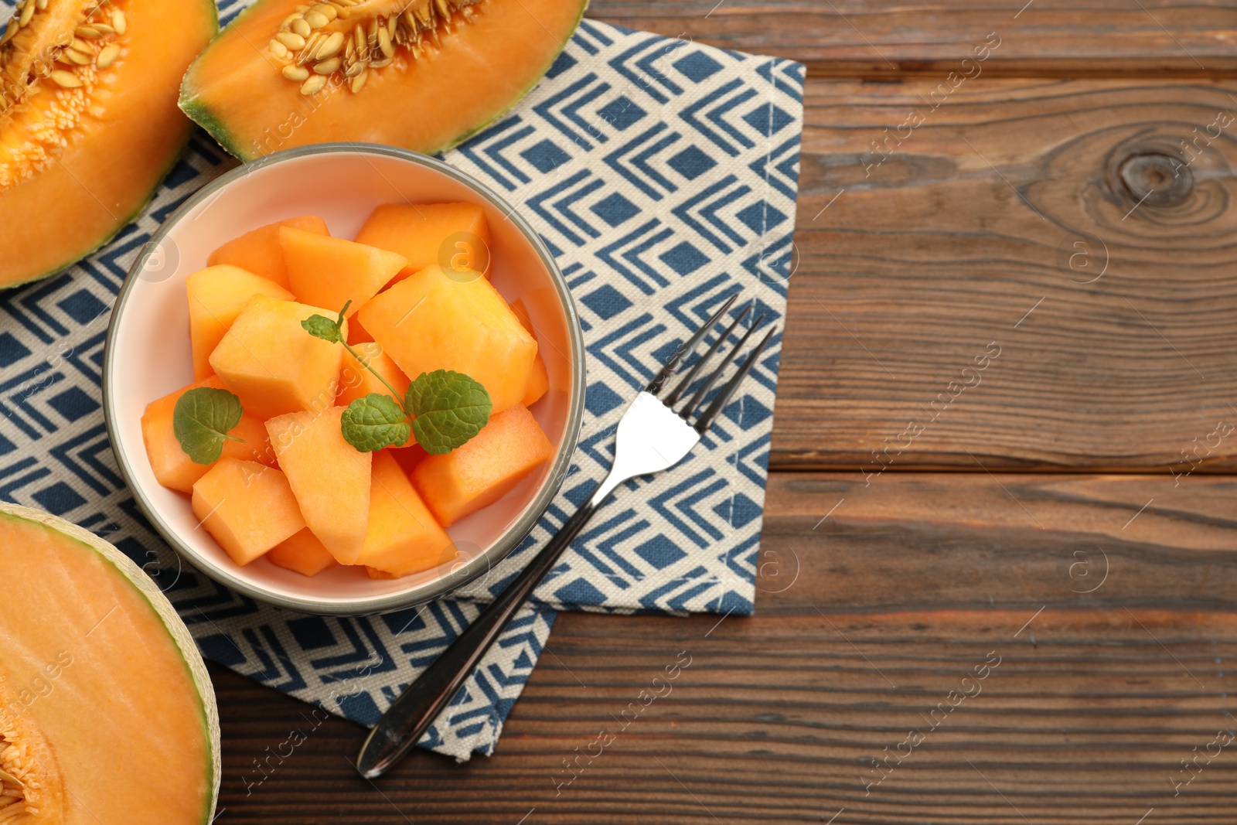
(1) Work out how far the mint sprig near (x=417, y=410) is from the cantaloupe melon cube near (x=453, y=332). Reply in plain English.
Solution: About 1.0 inches.
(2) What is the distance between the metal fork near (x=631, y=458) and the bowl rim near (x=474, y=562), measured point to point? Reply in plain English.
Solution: About 3.0 inches, straight-line.
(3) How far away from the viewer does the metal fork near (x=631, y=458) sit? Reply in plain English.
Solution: The depth is 15.2 inches.
